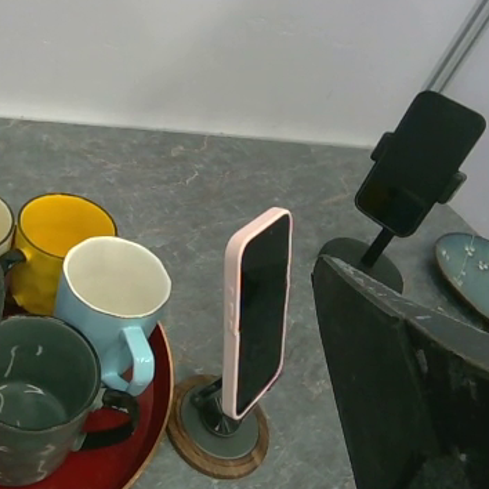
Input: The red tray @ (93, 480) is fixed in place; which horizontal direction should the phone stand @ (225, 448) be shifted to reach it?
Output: Left.
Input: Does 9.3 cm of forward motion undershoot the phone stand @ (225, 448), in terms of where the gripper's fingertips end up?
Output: No.
